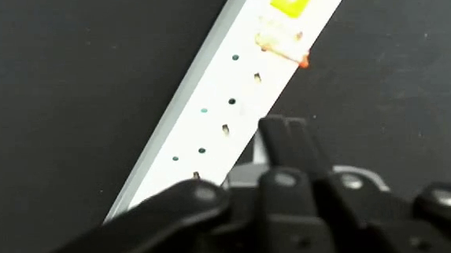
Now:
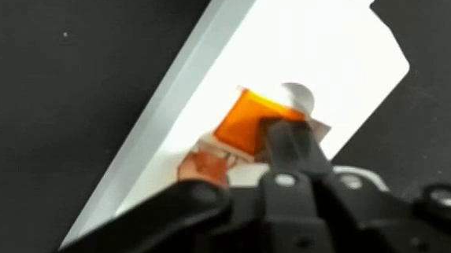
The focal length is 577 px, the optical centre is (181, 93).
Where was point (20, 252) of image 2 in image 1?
[141, 115]
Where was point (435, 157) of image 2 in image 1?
[393, 34]
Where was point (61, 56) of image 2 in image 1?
out of view
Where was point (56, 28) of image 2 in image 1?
out of view
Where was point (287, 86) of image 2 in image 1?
out of view
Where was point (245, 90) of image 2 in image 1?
out of view
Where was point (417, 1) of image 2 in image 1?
out of view
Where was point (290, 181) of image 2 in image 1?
on the gripper
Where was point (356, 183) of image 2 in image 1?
on the gripper
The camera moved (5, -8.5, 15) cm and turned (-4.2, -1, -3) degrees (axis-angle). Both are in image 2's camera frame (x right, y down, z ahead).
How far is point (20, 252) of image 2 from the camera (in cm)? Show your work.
In image 1: (141, 115)
Lens distortion: small
With the camera's turn undone = (141, 115) rotated by (4.2, 1, 3) degrees = (151, 71)
Shift in y = 71 - 252 = -181 px
Pixels from centre = 71 - 93 = -22 px
Depth = (focal length * move down - pixels from centre * move ahead) / shift = (577 * (-8.5) - (-22) * 15) / (-181) = (-4904.5 - (-330)) / (-181) = -4574.5 / (-181) = 25.3 cm
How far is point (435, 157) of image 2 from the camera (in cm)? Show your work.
In image 1: (393, 34)
Lens distortion: small
With the camera's turn undone = (393, 34) rotated by (4.2, 1, 3) degrees = (411, 2)
Shift in y = 2 - 157 = -155 px
Pixels from centre = 2 - 93 = -91 px
Depth = (focal length * move down - pixels from centre * move ahead) / shift = (577 * (-8.5) - (-91) * 15) / (-155) = (-4904.5 - (-1365)) / (-155) = -3539.5 / (-155) = 22.8 cm
